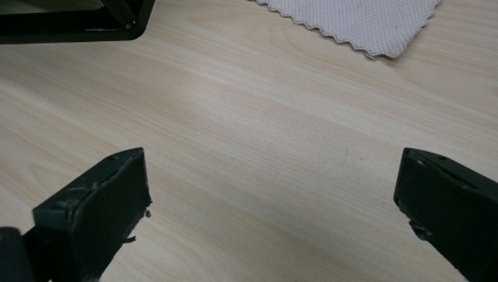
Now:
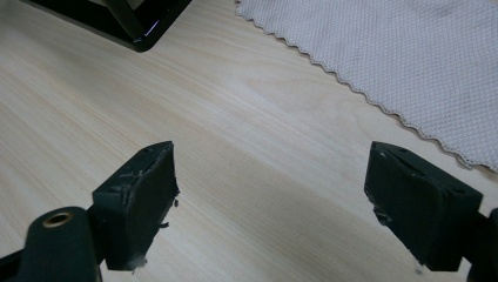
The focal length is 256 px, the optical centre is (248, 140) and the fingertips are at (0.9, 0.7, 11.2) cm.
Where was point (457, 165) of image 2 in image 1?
[365, 59]
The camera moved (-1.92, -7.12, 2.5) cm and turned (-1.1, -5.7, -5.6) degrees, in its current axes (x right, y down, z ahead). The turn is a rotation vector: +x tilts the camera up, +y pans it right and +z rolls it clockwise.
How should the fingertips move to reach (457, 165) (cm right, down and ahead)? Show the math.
In image 1: (365, 59)
Lens distortion: small
Corrected for the turn = (365, 59) rotated by (1.1, 5.7, 5.6) degrees = (406, 63)
Disparity in y = 63 - 165 = -102 px
Pixels from centre = 63 - 140 = -77 px
Depth = (focal length × move down - pixels from centre × move ahead) / disparity = (256 × (-7.12) - (-77) × 2.5) / (-102) = (-1822.72 - (-192.5)) / (-102) = -1630.22 / (-102) = 16.0 cm
Right of the camera ≈ 13.2 cm
Down from the camera ≈ 1.5 cm
Offset = (right, down, depth) - fingertips = (13.2, 1.5, 16.0) - (0.9, 0.7, 11.2) = (12.3, 0.8, 4.8) cm
Would closing now pinch that exact spot? no
